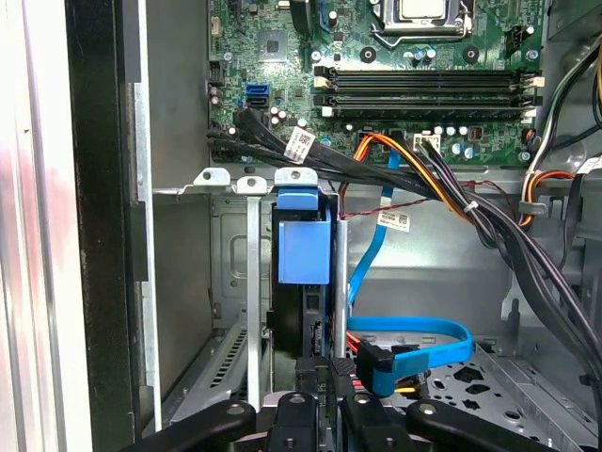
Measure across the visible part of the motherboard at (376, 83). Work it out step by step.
True size ≈ 23.9 cm
Edges: (208, 83), (542, 83)
Size in pixels = 542 - 208 = 334 px
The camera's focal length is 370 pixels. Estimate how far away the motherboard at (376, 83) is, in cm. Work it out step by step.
Depth = focal length × true size / size in pixels = 370 × 23.9 / 334 = 26.5 cm
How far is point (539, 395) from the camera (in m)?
0.24
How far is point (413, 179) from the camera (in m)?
0.24
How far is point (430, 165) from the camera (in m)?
0.26
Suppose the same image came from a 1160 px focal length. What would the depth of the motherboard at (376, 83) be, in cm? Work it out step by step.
Depth = focal length × true size / size in pixels = 1160 × 23.9 / 334 = 83.0 cm
